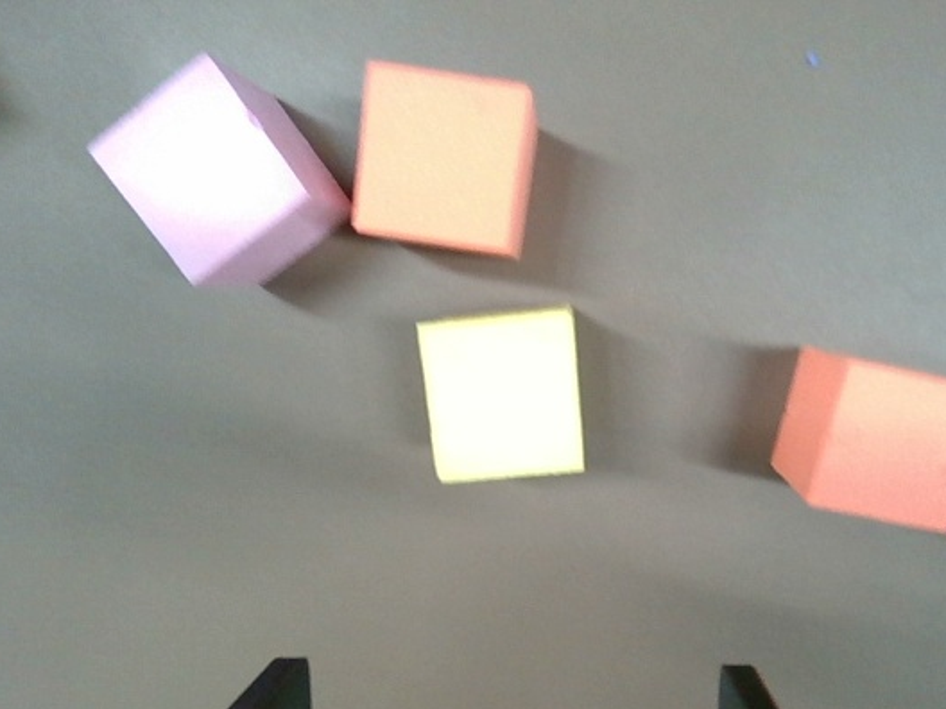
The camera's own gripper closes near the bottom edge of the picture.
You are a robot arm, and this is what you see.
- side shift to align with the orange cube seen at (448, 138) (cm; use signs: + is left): +3
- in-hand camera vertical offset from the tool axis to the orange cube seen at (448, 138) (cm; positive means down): -16
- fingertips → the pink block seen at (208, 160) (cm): 23
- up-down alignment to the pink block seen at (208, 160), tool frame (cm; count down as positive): -16
